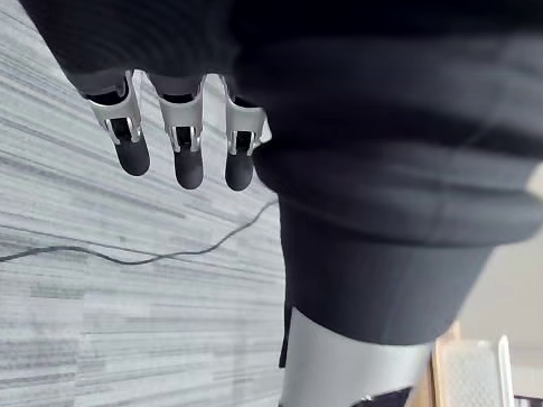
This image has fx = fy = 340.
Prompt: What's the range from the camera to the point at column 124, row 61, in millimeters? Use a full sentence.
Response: The point at column 124, row 61 has a depth from the camera of 86 mm.

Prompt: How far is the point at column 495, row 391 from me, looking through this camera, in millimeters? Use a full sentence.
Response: The distance from the camera to the point at column 495, row 391 is 869 mm.

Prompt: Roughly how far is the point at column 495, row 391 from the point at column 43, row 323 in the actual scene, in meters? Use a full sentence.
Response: As the crow flies, the point at column 495, row 391 to the point at column 43, row 323 is 1.068 m.

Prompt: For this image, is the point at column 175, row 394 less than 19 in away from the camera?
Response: No.

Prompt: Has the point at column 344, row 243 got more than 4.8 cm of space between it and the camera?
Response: Yes.

